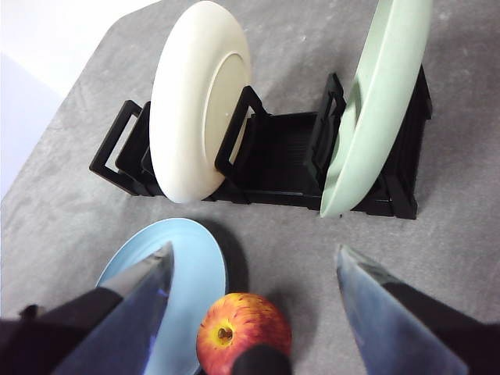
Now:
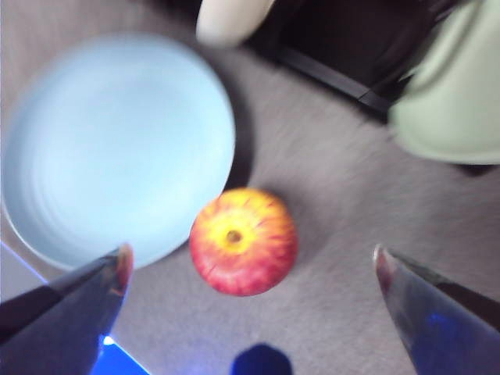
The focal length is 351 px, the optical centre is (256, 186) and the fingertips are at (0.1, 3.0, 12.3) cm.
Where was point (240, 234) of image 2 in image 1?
[225, 329]
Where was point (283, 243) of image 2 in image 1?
[256, 324]
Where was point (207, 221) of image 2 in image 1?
[203, 328]
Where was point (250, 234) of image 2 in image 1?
[232, 326]
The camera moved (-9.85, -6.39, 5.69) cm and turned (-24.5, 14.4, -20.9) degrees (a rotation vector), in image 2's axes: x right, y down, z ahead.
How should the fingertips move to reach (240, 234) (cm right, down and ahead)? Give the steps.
Same point in image 1: (225, 329)
Lens distortion: small
With the camera's turn undone = (225, 329) rotated by (24.5, -14.4, 20.9) degrees = (115, 142)
Shift in x = 115 - 240 = -125 px
Pixels from centre = 115 - 256 = -141 px
Depth = (focal length * move right - pixels from centre * move ahead) / shift = (351 * (-9.85) - (-141) * 5.69) / (-125) = (-3457.35 - (-802.29)) / (-125) = -2655.06 / (-125) = 21.2 cm
Right of the camera = (x - centre x) * depth / focal length = (240 - 256) * 21.2 / 351 = -1.0 cm
Down from the camera = (y - centre y) * depth / focal length = (234 - 186) * 21.2 / 351 = 2.9 cm
Offset = (right, down, depth) - fingertips = (-1.0, 2.9, 21.2) - (0.1, 3.0, 12.3) = (-1.1, -0.1, 8.9) cm
Is that point where the fingertips would close? no
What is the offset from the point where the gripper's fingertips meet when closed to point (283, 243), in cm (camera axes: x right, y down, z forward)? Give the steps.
Same point in image 1: (256, 324)
Lens distortion: small
With the camera's turn undone = (256, 324) rotated by (24.5, -14.4, 20.9) degrees = (148, 147)
Shift in x = 148 - 283 = -135 px
Pixels from centre = 148 - 256 = -108 px
Depth = (focal length * move right - pixels from centre * move ahead) / shift = (351 * (-9.85) - (-108) * 5.69) / (-135) = (-3457.35 - (-614.52)) / (-135) = -2842.83 / (-135) = 21.1 cm
Right of the camera = (x - centre x) * depth / focal length = (283 - 256) * 21.1 / 351 = 1.6 cm
Down from the camera = (y - centre y) * depth / focal length = (243 - 186) * 21.1 / 351 = 3.4 cm
Offset = (right, down, depth) - fingertips = (1.6, 3.4, 21.1) - (0.1, 3.0, 12.3) = (1.5, 0.4, 8.8) cm
Is that point where the fingertips would close? no
